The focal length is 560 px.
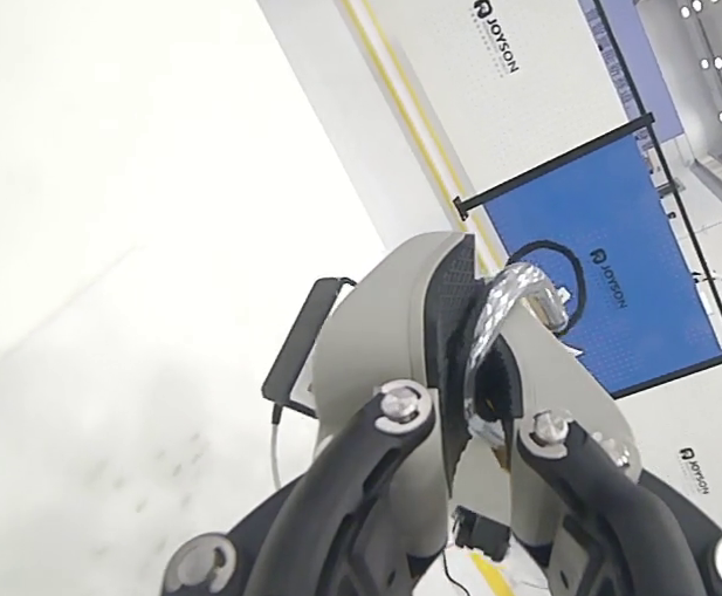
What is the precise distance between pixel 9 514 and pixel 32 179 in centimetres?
17.7

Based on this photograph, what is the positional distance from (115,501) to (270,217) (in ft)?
0.90

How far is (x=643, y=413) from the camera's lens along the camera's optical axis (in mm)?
3133

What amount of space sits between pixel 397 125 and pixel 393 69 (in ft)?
1.10

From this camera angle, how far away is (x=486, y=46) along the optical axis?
105.57 inches

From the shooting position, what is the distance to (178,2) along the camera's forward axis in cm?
51.6

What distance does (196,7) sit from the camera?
53.6 cm

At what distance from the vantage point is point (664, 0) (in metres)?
10.29

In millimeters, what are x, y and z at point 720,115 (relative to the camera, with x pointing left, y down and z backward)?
(-7500, -3903, -10438)

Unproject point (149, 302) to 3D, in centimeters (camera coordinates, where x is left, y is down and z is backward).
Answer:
(13.1, 0.3, -38.6)

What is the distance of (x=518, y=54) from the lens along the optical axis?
2.64 meters

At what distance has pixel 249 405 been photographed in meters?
0.43

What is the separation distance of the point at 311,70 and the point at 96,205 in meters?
2.06

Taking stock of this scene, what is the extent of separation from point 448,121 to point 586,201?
85.8cm

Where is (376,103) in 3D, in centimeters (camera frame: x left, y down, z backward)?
(-7.0, -92.2, -268.8)

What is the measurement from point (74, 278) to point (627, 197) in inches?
114.50

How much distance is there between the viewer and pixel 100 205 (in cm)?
38.1

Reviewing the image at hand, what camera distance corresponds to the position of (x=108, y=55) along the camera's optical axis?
0.43 meters

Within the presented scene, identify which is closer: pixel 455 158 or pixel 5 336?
pixel 5 336

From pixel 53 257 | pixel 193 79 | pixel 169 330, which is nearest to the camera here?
pixel 53 257

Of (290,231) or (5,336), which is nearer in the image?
(5,336)

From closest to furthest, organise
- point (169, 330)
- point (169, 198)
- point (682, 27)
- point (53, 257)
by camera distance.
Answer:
1. point (53, 257)
2. point (169, 330)
3. point (169, 198)
4. point (682, 27)
